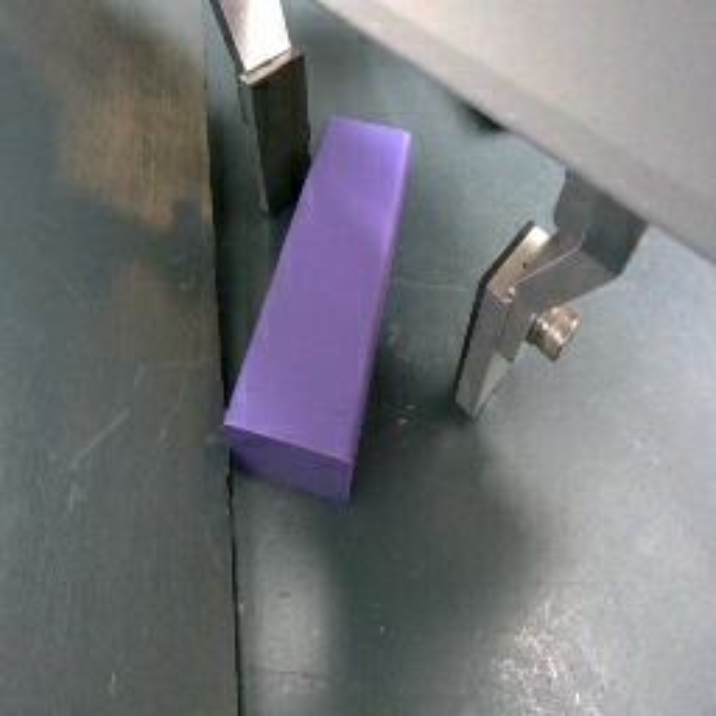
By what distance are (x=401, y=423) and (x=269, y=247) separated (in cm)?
7.0

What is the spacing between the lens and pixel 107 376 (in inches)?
3.80

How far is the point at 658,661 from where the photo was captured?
0.10 meters

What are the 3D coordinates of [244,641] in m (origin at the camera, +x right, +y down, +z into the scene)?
(-0.025, 0.051, 0.104)

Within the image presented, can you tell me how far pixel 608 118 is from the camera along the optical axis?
0.06 meters

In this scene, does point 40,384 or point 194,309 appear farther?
point 194,309

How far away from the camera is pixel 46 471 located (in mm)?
80

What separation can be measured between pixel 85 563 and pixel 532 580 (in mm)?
102

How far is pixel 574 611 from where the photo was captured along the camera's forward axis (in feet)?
0.36

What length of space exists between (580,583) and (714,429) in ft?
0.20

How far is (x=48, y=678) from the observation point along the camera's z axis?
69 millimetres

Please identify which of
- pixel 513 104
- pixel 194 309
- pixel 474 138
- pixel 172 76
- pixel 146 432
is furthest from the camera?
pixel 474 138

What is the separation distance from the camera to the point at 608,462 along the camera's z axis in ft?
0.41

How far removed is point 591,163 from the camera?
0.07 metres

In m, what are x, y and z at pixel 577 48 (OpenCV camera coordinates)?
(0.032, -0.033, 0.061)

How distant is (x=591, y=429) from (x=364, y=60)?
168 millimetres

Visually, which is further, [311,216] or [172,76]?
[172,76]

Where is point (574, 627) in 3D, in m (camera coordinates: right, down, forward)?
(0.056, 0.050, 0.107)

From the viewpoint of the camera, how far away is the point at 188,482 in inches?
3.97

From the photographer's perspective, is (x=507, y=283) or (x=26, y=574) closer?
(x=26, y=574)

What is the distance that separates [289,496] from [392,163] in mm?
90

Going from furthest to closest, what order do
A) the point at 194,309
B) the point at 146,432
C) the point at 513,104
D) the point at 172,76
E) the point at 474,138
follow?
1. the point at 474,138
2. the point at 172,76
3. the point at 194,309
4. the point at 146,432
5. the point at 513,104

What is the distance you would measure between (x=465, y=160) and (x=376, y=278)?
0.09 m
